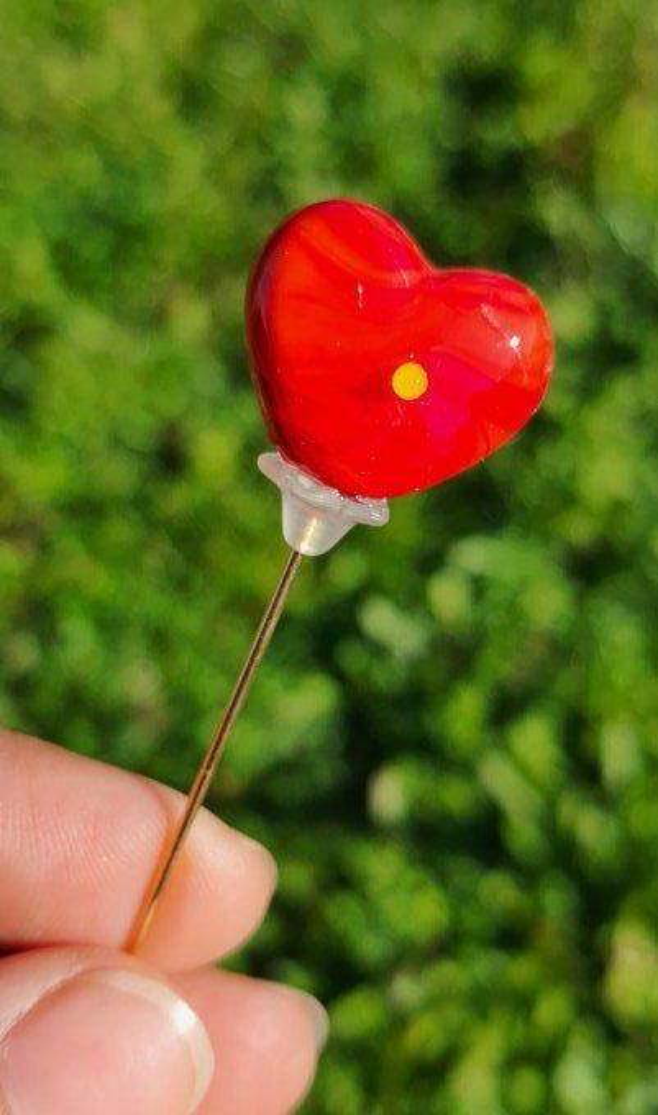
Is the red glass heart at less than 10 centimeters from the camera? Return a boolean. false
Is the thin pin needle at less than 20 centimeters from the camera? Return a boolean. true
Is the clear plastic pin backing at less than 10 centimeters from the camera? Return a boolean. false
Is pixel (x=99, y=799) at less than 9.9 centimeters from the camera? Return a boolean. false
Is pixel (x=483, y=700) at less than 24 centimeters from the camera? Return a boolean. true
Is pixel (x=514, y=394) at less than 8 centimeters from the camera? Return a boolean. false
